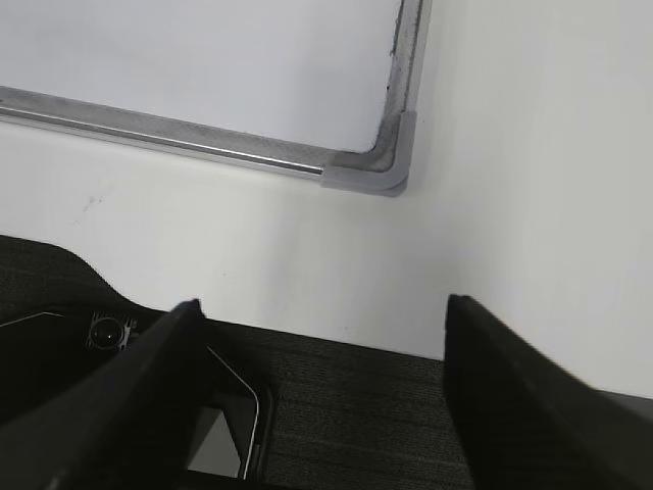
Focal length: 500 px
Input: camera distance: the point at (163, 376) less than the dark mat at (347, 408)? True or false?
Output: true
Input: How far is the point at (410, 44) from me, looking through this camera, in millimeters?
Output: 300 millimeters
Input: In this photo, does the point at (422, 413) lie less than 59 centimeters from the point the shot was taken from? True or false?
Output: false
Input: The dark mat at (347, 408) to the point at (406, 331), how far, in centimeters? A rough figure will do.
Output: 77 centimeters
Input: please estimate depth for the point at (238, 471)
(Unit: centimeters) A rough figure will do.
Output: 89 centimeters
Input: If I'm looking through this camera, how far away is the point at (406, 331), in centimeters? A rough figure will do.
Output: 28 centimeters
